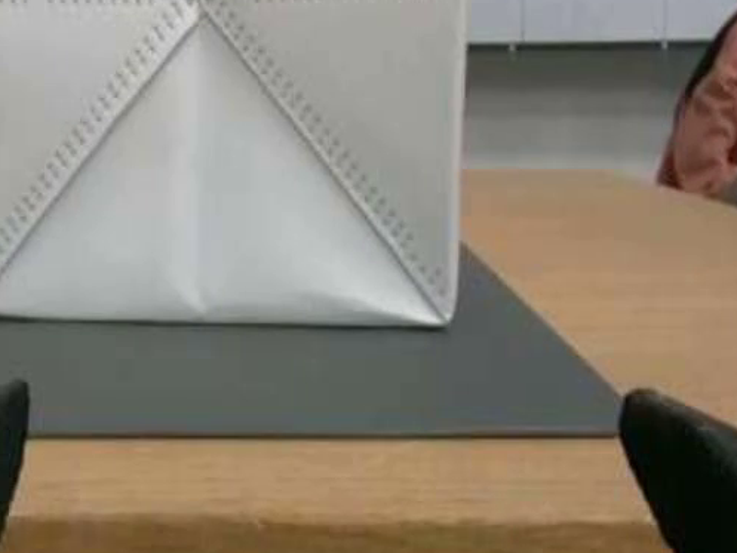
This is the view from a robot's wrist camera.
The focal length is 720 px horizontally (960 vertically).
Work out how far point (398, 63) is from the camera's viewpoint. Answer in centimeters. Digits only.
26.4
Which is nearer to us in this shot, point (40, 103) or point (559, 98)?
point (40, 103)
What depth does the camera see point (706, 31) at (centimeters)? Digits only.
262.8
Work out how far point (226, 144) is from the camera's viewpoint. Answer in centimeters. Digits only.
27.1
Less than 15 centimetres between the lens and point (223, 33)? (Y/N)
N
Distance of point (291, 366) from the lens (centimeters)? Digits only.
22.9
